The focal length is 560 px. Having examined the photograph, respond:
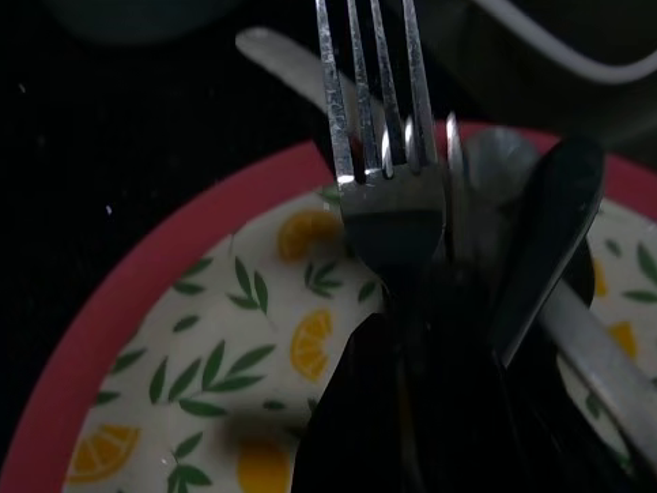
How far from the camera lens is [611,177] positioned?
0.167 m

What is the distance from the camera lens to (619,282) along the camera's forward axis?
0.518 feet

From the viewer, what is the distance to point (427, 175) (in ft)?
0.429

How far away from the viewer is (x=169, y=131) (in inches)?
8.47

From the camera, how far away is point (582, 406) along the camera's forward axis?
13.9cm

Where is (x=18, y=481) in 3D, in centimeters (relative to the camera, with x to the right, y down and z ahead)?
(-7.6, 5.8, 14.0)

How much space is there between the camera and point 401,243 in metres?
0.124

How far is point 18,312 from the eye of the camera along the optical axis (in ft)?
0.599

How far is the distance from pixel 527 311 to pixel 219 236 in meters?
0.095

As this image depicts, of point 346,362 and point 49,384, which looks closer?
point 346,362

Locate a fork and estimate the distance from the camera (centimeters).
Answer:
[392,217], 12.9 centimeters

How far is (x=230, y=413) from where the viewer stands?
15.3 centimetres

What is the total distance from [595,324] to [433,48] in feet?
0.595

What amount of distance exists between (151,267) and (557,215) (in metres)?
0.116

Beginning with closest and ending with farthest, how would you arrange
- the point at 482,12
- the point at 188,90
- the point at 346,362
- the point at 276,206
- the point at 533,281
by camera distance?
the point at 346,362
the point at 533,281
the point at 276,206
the point at 188,90
the point at 482,12

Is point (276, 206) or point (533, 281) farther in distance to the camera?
point (276, 206)

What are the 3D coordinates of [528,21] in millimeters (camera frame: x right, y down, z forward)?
(111, -125, 301)

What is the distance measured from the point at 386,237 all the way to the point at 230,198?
6.7cm
